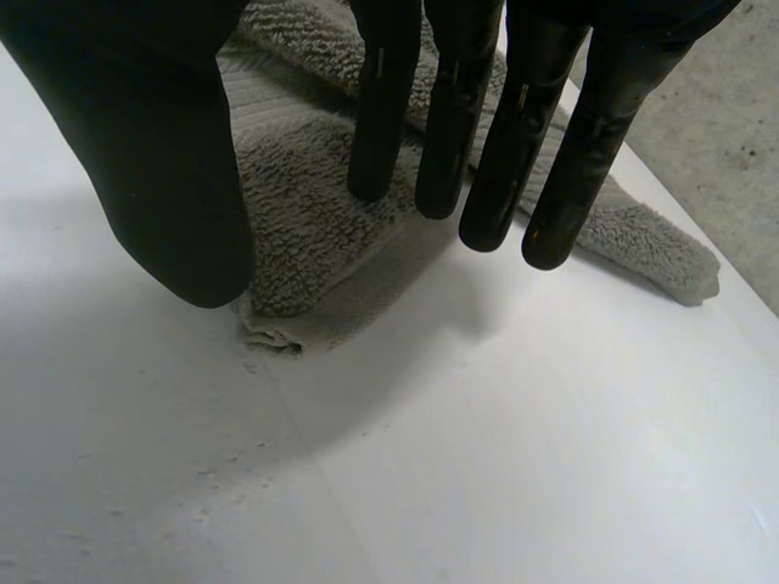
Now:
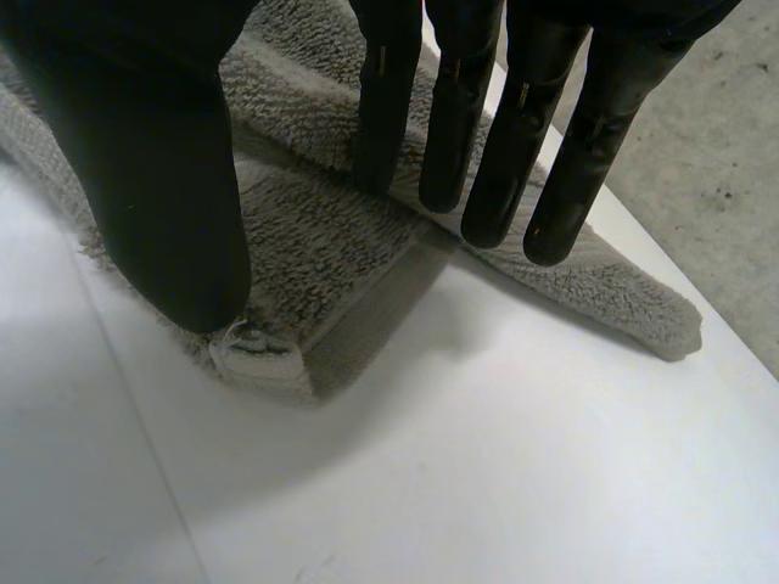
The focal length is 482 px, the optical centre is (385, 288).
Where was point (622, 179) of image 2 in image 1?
[644, 139]
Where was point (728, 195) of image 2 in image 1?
[752, 153]
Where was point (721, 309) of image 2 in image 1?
[740, 268]
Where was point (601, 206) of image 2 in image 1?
[623, 165]
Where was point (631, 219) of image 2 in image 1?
[652, 179]
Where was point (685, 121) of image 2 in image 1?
[712, 78]
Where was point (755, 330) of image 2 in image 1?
[774, 287]
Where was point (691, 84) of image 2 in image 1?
[720, 39]
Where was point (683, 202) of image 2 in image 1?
[706, 161]
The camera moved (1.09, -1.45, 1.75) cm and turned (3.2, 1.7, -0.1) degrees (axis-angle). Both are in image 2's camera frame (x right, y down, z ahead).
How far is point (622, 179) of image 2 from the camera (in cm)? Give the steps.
In image 1: (644, 139)
Lens distortion: small
With the camera's turn undone = (644, 139) rotated by (-3.2, -1.7, 0.1) degrees = (622, 170)
Disparity in y = 170 - 179 = -9 px, too small to triangulate
Estimated depth ≈ 52.7 cm
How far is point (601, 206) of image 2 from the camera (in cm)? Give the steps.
In image 1: (623, 165)
Lens distortion: small
With the camera's turn undone = (623, 165) rotated by (-3.2, -1.7, 0.1) degrees = (603, 195)
Disparity in y = 195 - 206 = -11 px
Pixels from centre = 195 - 288 = -93 px
Depth = (focal length · move down - pixels from centre · move ahead) / disparity = (482 · (-1.45) - (-93) · 1.75) / (-11) = (-698.9 - (-162.75)) / (-11) = -536.15 / (-11) = 48.7 cm
